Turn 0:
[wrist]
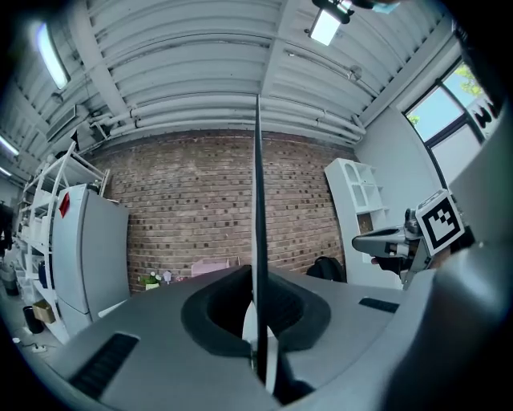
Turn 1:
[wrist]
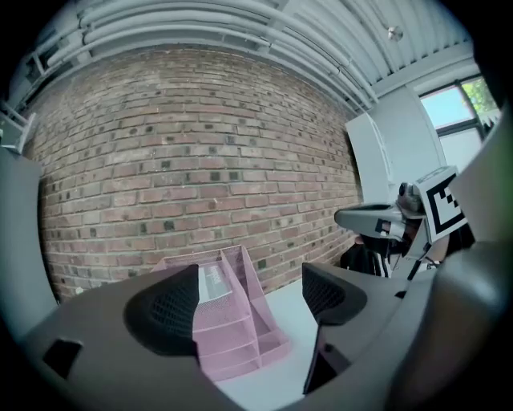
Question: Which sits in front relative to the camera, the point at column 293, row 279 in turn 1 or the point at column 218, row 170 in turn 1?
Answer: the point at column 218, row 170 in turn 1

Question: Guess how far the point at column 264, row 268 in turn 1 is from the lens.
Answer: 0.54 m

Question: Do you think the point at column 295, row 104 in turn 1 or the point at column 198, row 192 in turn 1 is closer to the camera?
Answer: the point at column 198, row 192 in turn 1

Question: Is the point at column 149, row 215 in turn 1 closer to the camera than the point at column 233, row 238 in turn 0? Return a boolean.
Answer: true

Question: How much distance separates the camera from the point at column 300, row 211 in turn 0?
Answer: 1.27 m

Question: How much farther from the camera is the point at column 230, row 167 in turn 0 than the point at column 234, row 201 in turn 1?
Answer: 0.75 m

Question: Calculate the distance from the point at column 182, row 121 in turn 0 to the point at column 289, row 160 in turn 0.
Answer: 1.38 m

